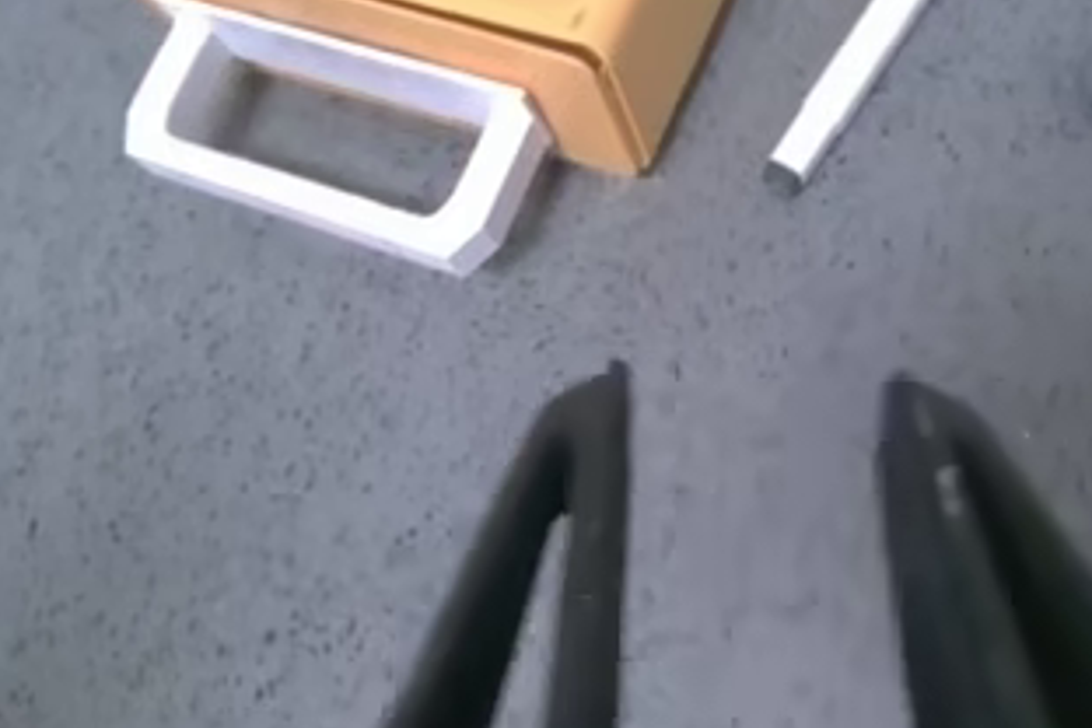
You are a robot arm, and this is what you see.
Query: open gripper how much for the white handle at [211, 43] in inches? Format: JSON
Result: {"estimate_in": 2.4}
